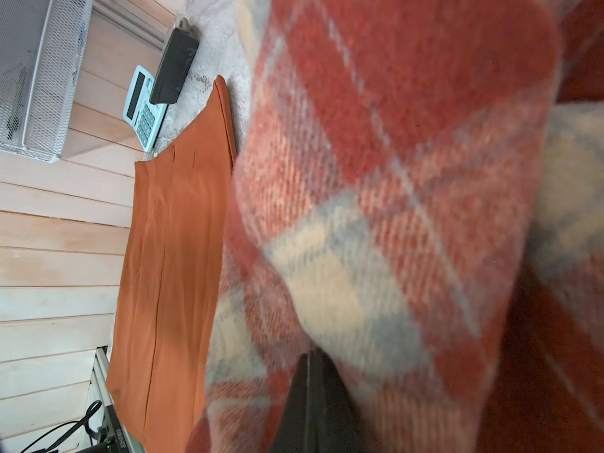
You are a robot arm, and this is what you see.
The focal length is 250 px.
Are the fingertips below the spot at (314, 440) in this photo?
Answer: no
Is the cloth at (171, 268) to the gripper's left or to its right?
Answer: left
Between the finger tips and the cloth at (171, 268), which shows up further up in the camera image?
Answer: the cloth at (171, 268)
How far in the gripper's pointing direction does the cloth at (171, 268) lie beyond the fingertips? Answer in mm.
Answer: 232 mm
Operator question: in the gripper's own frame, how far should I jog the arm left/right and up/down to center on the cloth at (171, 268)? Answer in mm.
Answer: left 212 mm, down 125 mm
